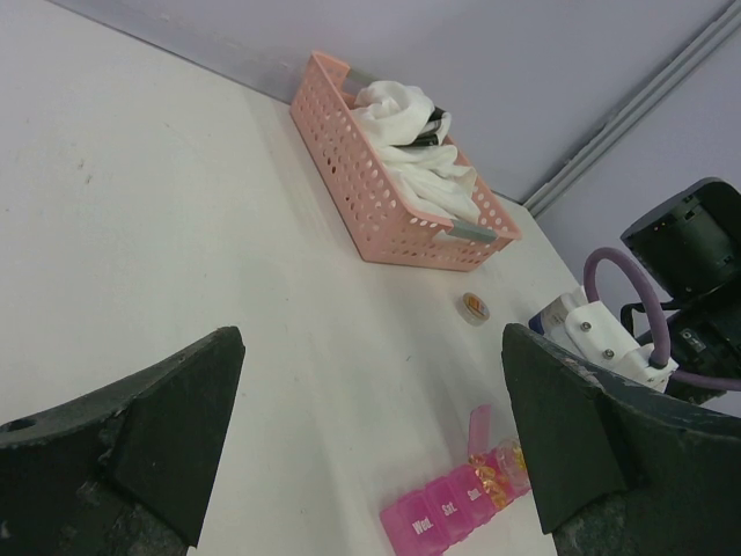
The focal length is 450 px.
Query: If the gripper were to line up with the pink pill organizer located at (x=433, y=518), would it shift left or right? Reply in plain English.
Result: Looks like right.
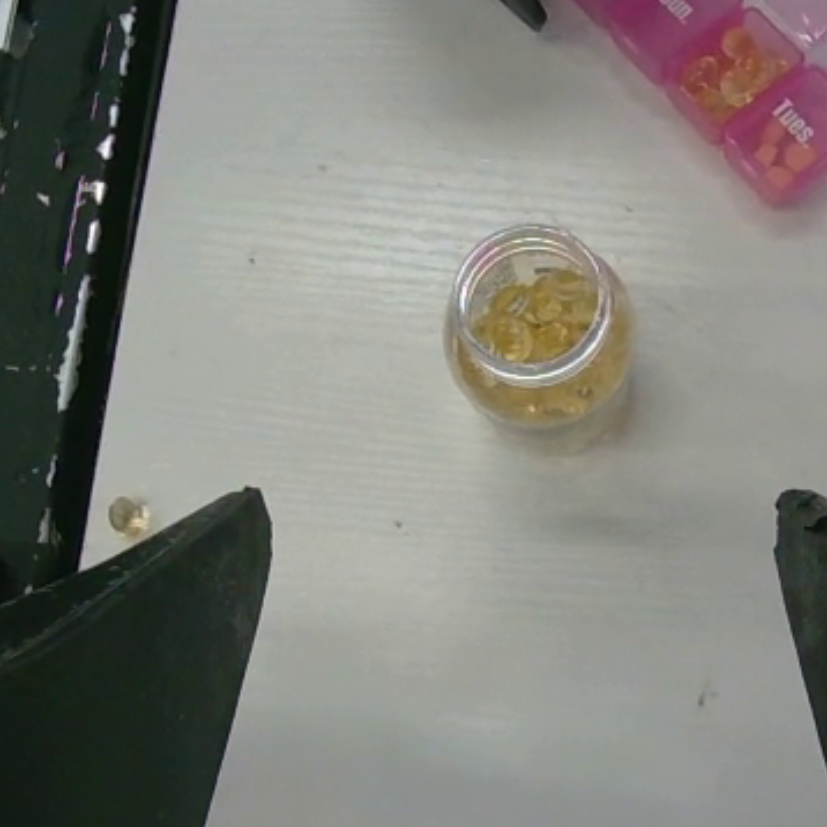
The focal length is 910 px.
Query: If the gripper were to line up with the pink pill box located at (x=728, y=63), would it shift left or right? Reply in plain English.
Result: Looks like right.
